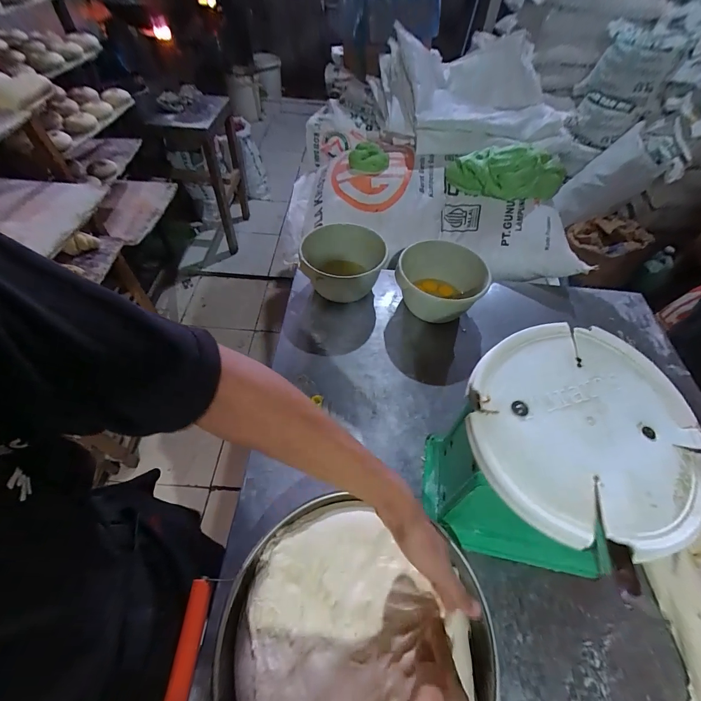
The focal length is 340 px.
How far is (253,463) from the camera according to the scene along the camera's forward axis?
583 millimetres

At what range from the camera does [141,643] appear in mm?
342

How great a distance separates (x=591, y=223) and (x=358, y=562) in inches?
91.71

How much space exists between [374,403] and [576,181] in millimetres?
2291

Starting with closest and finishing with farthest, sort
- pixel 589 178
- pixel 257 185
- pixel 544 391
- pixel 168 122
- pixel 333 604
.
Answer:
pixel 544 391 → pixel 333 604 → pixel 168 122 → pixel 589 178 → pixel 257 185

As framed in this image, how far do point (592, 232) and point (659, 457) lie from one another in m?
2.131

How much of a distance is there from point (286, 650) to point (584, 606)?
41.3 centimetres

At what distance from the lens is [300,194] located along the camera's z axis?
111.2cm

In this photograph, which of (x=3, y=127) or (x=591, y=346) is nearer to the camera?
(x=591, y=346)

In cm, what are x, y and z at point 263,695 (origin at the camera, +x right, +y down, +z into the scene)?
(-9.6, 38.0, 37.9)

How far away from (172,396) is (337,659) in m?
0.370

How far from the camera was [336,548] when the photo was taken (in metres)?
0.457

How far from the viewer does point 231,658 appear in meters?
0.418

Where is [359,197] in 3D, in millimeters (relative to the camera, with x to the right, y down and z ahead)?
(26, -424, 952)

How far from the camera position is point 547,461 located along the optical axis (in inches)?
13.13

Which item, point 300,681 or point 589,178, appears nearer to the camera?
point 300,681

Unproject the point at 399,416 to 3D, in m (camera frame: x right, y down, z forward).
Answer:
(0.093, 0.125, 0.655)

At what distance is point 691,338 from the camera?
107.2cm

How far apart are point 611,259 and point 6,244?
7.466 ft

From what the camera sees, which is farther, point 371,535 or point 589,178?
point 589,178

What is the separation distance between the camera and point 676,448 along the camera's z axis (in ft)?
1.133

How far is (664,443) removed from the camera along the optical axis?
34.8cm

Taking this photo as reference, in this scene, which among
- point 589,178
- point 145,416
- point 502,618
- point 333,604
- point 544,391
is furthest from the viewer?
point 589,178
